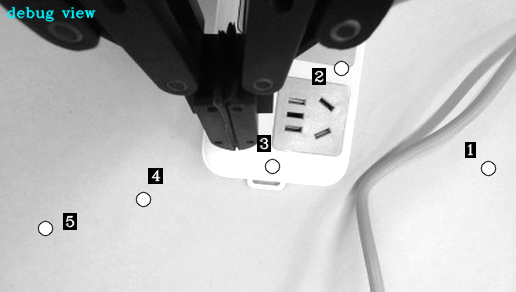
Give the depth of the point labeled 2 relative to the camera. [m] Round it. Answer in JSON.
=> {"estimate_m": 0.12}
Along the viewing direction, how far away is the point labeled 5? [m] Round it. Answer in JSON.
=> {"estimate_m": 0.14}
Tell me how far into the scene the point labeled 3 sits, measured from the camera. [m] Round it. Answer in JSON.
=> {"estimate_m": 0.12}
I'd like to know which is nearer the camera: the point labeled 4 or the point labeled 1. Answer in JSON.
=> {"estimate": "point labeled 4"}
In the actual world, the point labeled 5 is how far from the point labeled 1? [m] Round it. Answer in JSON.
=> {"estimate_m": 0.27}
